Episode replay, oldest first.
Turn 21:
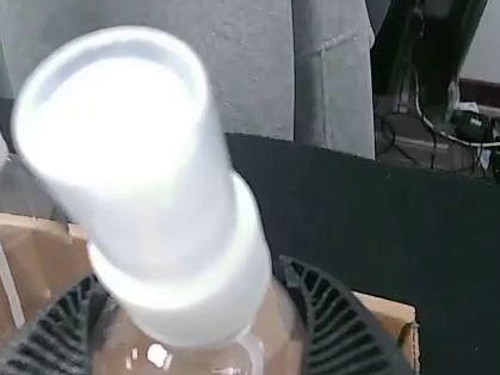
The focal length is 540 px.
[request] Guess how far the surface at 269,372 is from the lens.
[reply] 10 centimetres
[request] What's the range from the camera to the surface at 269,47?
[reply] 39 centimetres
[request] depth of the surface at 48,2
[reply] 40 centimetres
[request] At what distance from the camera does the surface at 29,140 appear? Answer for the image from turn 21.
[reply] 6 centimetres
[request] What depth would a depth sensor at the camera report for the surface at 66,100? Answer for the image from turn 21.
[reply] 7 centimetres
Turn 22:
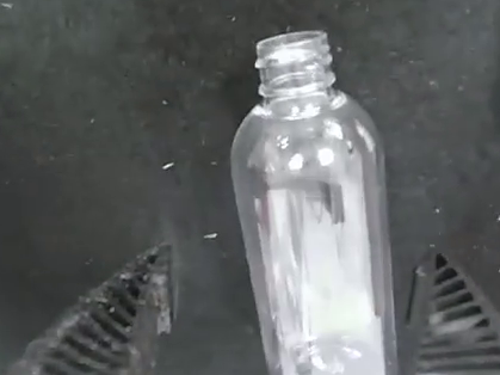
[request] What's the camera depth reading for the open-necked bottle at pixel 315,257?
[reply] 15 centimetres
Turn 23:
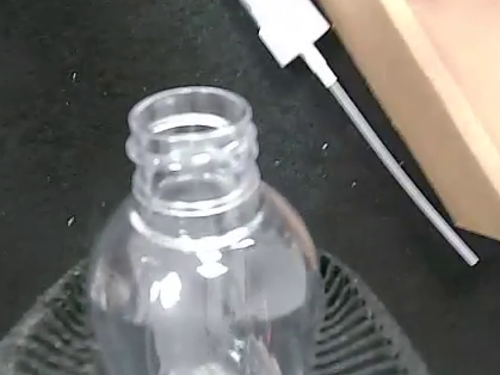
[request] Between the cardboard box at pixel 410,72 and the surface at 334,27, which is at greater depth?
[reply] The surface at 334,27
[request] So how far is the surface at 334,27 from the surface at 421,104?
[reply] 5 centimetres
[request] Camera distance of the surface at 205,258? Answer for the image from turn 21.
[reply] 8 centimetres
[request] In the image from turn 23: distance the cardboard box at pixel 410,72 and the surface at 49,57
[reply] 14 centimetres
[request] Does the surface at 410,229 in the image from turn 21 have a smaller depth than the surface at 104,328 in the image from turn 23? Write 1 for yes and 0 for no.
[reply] 0
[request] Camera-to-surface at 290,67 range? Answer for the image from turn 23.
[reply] 23 centimetres
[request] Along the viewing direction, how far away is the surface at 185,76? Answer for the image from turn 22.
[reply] 16 centimetres
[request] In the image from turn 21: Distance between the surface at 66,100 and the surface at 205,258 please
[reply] 3 centimetres
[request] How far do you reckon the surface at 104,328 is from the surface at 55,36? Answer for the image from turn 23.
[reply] 15 centimetres
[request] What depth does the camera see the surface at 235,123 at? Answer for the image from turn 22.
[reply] 17 centimetres
